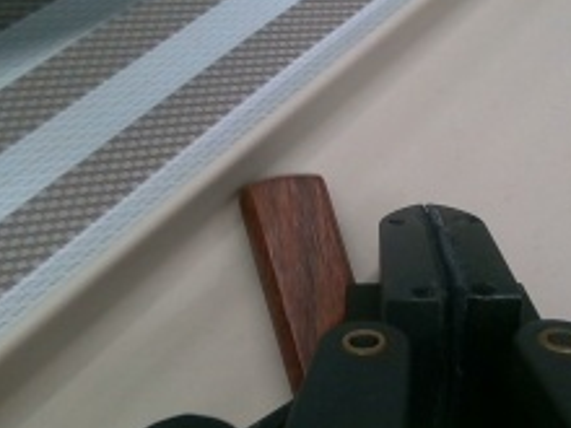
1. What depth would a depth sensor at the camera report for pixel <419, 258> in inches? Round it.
roughly 3 in
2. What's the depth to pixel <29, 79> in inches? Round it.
roughly 5 in
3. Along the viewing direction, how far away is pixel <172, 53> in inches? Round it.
roughly 5 in
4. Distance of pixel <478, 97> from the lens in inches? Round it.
roughly 5 in
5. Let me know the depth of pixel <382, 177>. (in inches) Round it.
roughly 5 in
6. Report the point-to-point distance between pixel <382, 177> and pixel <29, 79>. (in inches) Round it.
roughly 3 in
